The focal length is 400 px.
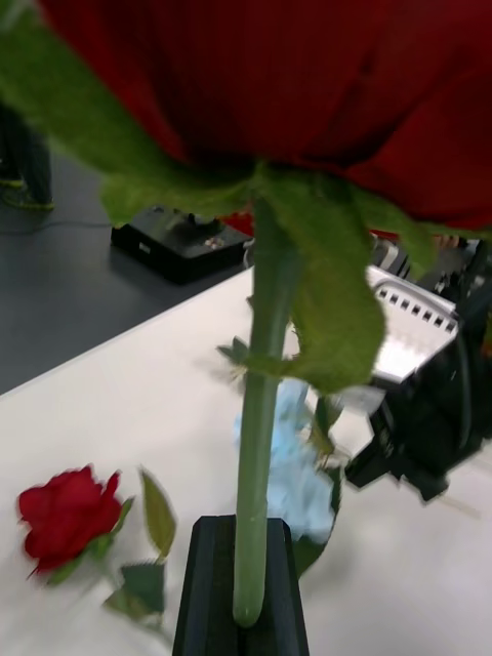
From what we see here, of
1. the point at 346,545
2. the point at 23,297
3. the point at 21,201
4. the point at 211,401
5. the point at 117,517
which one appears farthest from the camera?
the point at 21,201

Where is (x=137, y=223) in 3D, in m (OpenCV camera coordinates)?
(-0.631, -0.622, 2.393)

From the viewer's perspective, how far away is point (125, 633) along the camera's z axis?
1.028ft

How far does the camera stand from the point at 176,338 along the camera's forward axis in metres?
0.643

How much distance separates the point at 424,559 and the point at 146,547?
309 mm

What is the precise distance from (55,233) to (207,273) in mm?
955

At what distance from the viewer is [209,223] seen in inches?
106.50

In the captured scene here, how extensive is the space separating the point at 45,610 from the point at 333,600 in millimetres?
254

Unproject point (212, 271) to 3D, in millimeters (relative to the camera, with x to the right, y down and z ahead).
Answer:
(-191, -351, 2475)

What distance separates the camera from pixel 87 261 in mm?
2281

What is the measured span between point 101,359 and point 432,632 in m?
0.485

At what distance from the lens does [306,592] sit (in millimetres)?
380

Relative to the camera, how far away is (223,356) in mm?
636

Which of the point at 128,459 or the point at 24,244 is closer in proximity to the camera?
the point at 128,459

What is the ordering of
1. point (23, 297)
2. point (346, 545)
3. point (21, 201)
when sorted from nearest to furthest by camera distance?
1. point (346, 545)
2. point (23, 297)
3. point (21, 201)

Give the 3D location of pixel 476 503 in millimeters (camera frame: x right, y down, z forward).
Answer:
(315, 239, 540)

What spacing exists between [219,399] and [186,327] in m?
0.164

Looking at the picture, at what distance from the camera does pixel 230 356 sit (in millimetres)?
628

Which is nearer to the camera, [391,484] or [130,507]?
[130,507]

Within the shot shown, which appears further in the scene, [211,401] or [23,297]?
[23,297]

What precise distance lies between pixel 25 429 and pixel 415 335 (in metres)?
0.742

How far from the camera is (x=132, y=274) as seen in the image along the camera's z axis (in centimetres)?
230.9

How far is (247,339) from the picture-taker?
2.284ft
